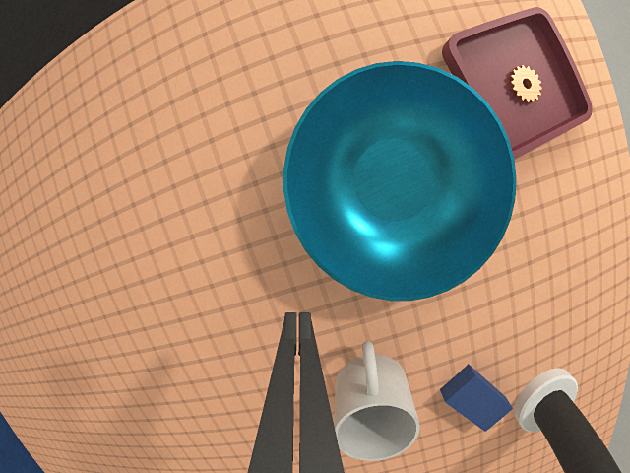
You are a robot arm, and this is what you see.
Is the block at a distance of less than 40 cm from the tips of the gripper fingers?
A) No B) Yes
B)
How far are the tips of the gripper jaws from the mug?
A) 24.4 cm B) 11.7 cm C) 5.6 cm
A)
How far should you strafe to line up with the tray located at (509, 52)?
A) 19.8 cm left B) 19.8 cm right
B)
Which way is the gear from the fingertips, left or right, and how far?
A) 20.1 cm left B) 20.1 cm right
B)
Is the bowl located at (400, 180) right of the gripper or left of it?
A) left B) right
B)
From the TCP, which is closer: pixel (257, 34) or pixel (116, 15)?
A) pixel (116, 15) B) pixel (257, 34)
B)
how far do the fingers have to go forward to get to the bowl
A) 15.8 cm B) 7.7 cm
A)
